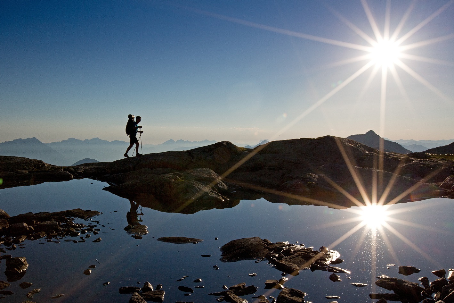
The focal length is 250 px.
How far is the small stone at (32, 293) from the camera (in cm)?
722.7
